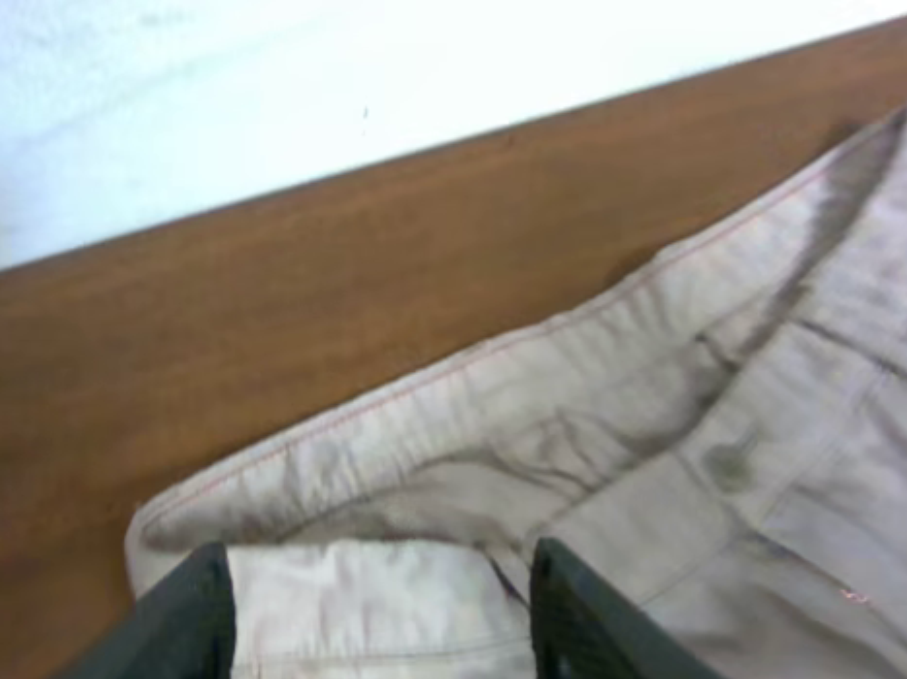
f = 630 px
Aligning the fingers with the shorts located at 385,612, as seen in the wrist camera, takes a vertical move of 12.1 centimetres down.
